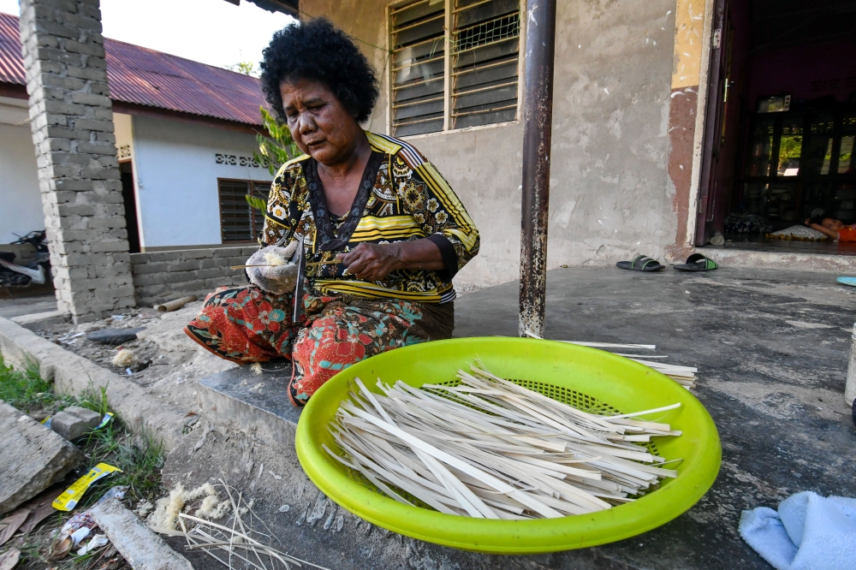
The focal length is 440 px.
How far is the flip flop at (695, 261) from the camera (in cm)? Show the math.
Opposite edges: (673, 266), (718, 266)
Physical span ~ 36.1 cm
Span in pixels = 718 - 673 = 45 px
Depth = focal length * physical span / span in pixels = 440 * 36.1 / 45 = 353.0 cm
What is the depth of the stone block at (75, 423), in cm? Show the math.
Opposite edges: (57, 432), (96, 411)
Physical span ~ 23.2 cm
Span in pixels = sqrt((96 - 57)**2 + (432 - 411)**2) = 44 px
Depth = focal length * physical span / span in pixels = 440 * 23.2 / 44 = 232.0 cm
